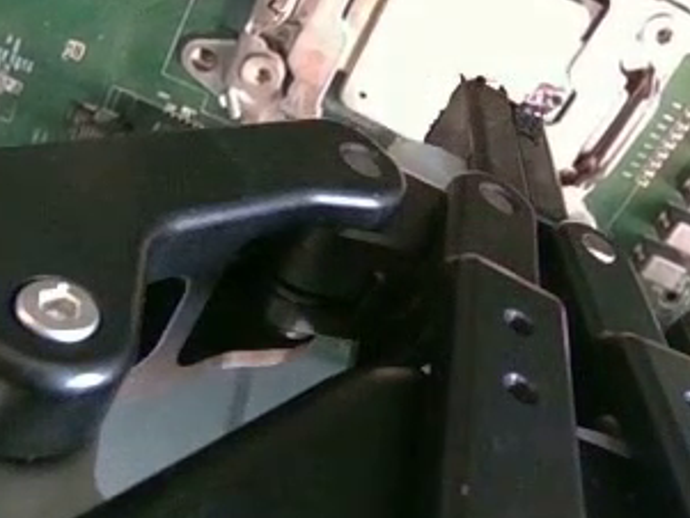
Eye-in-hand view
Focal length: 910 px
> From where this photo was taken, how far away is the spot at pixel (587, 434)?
92 mm
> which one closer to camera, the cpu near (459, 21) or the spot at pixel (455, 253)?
the spot at pixel (455, 253)
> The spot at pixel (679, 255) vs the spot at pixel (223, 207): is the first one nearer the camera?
no
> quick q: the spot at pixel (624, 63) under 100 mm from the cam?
no
